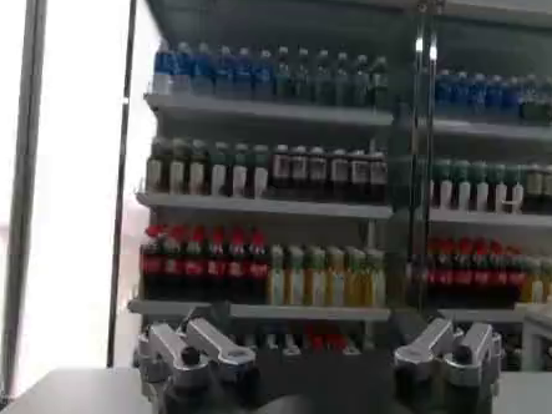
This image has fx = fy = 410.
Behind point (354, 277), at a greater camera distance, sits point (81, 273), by 0.51 metres.
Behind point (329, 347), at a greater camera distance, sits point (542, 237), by 0.44 metres.
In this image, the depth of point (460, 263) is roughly 1.49 metres.
